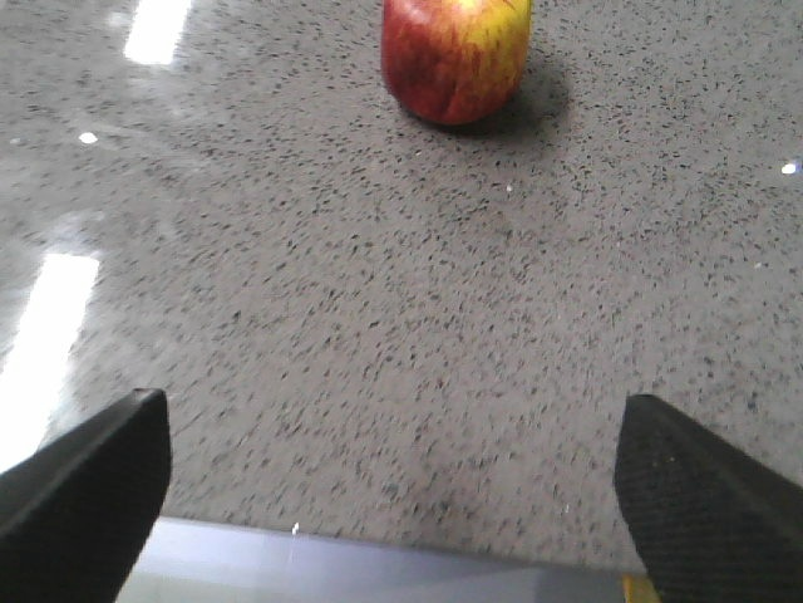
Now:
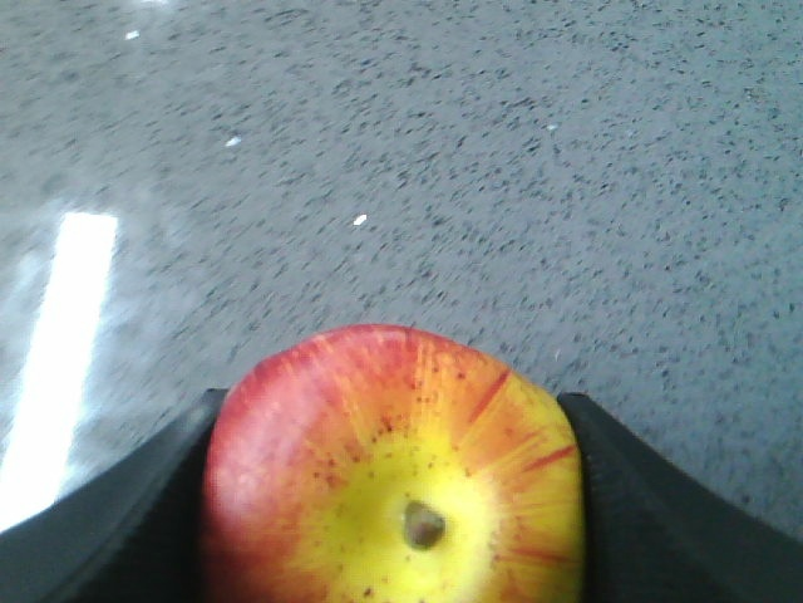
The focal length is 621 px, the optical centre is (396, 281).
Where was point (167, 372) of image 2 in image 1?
[226, 88]
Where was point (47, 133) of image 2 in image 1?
out of view
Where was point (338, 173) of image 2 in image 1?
out of view
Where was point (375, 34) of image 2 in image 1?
out of view
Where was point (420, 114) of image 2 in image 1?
out of view
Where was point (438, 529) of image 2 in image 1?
out of view
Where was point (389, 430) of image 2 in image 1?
out of view
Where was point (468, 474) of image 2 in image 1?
out of view
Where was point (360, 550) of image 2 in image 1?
out of view
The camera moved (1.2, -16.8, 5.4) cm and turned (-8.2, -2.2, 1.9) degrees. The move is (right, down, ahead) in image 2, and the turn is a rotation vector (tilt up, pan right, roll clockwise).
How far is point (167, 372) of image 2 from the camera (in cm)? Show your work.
Match in image 1: (226, 88)
Lens distortion: small
With the camera's turn undone = (226, 88) rotated by (8.2, 2.2, -1.9) degrees = (234, -6)
Disparity in y = -6 - 372 = -378 px
Pixels from centre = -6 - 281 = -287 px
Depth = (focal length * move down - pixels from centre * move ahead) / disparity = (621 * (-16.8) - (-287) * 5.4) / (-378) = (-10432.8 - (-1549.8)) / (-378) = -8883 / (-378) = 23.5 cm
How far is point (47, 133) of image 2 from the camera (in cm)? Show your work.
Match in image 1: out of view, so can't triangulate
Estimated depth ~ 25.9 cm
